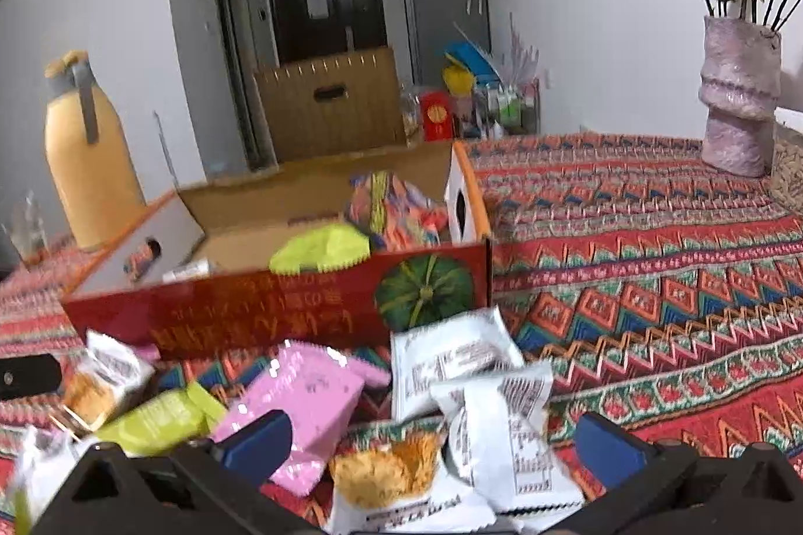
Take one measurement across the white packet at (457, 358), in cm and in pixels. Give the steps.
Actual span ≈ 7.0 cm
Edges: (393, 380), (512, 340)
Span in pixels = √((512 - 393)² + (380 - 340)²) = 126 px
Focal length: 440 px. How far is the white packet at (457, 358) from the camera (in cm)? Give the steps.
Depth = focal length × actual span / span in pixels = 440 × 7.0 / 126 = 24.4 cm
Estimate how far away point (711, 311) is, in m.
0.27
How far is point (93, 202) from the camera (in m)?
0.49
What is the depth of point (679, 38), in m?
0.73
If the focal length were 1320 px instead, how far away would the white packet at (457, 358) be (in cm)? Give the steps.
Depth = focal length × actual span / span in pixels = 1320 × 7.0 / 126 = 73.3 cm
